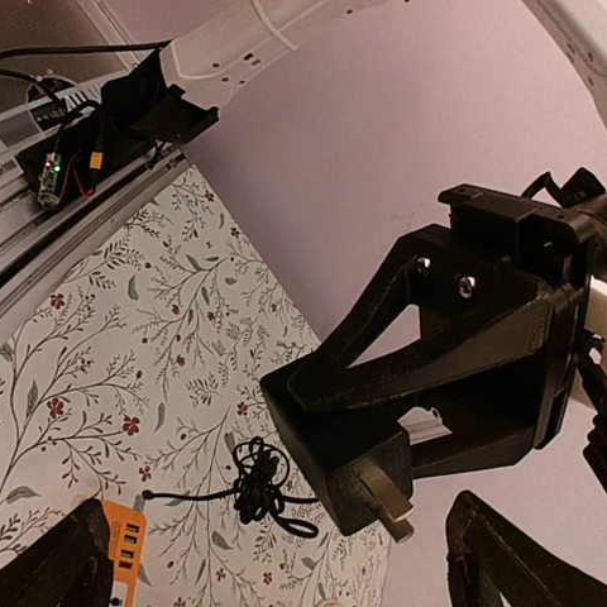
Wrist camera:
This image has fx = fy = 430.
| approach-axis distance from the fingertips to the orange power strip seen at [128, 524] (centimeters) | 13.2 |
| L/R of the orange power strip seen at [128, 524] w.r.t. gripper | left |
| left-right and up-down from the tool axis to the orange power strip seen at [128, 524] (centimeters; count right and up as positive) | -11.3, -19.5 |
